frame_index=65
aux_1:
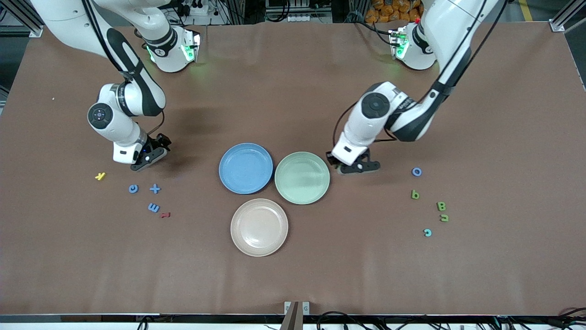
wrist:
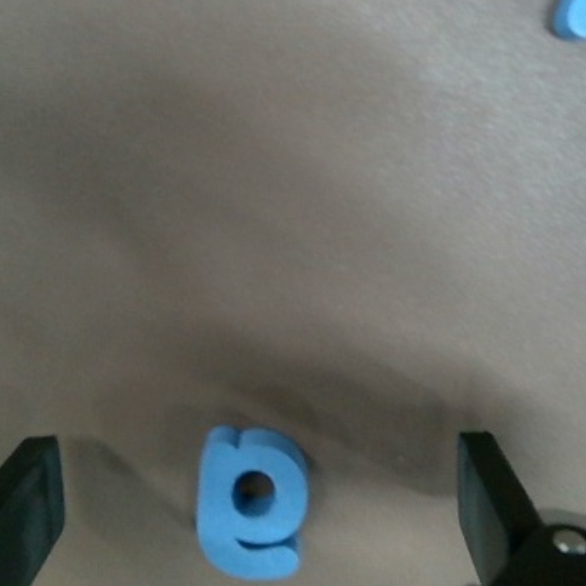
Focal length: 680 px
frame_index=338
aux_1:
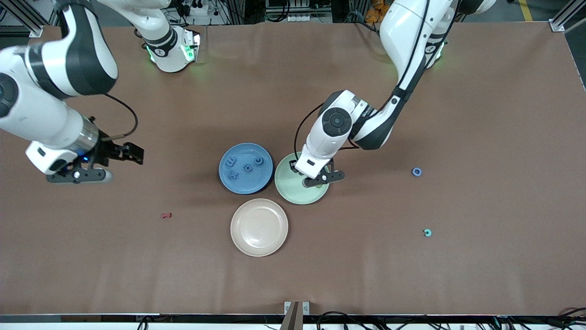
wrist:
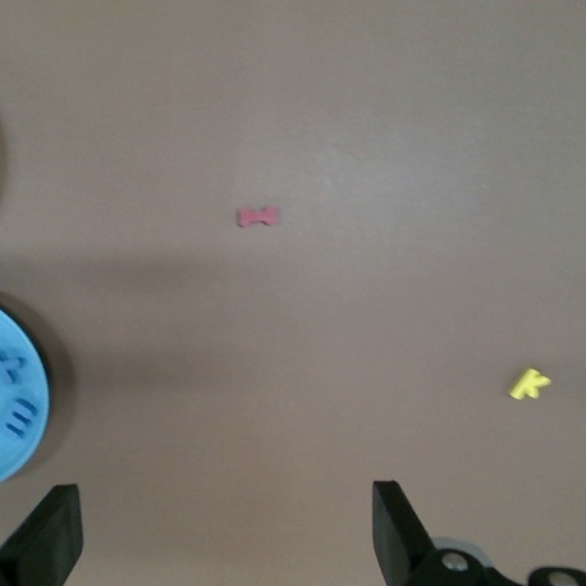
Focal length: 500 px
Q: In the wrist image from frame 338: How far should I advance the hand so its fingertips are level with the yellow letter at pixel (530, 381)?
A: 30.5 cm
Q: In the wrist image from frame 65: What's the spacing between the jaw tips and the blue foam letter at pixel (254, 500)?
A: 1.6 cm
